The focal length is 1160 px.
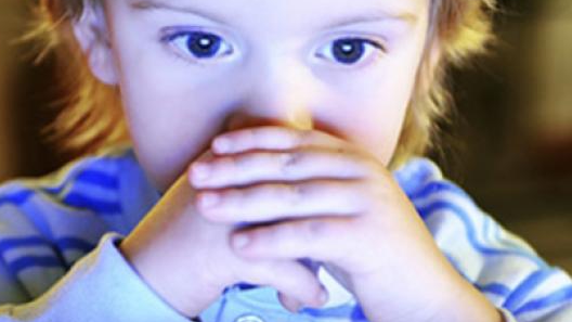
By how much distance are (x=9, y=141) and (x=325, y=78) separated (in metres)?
2.19

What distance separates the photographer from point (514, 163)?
331cm

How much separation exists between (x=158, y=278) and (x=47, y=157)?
2.27 m

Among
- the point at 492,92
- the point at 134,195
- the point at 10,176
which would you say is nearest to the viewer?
the point at 134,195

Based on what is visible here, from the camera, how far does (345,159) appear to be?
48cm

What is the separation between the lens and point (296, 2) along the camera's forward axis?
0.51 metres

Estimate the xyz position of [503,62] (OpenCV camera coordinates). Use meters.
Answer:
(0.64, -0.29, 3.43)

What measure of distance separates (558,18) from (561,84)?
28 cm

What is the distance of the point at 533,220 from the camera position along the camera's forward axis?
2.87 metres

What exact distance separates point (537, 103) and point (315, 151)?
10.6 feet

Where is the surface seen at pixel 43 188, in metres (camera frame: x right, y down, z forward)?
(-0.15, 0.02, 0.73)

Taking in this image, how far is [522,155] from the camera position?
11.0 feet

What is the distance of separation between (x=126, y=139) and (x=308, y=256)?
33 centimetres

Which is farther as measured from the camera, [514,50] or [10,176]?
[514,50]

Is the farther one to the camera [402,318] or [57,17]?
[57,17]

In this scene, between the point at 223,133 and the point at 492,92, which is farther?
the point at 492,92

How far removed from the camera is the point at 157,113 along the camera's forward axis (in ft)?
1.84

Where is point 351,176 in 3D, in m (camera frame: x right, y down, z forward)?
(0.03, 0.01, 0.48)

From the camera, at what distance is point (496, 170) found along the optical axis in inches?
126

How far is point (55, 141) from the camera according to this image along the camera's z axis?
1.07 m

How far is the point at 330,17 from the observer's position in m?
0.52

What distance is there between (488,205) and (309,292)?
8.14ft

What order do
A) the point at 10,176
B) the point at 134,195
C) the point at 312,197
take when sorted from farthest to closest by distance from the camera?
the point at 10,176, the point at 134,195, the point at 312,197
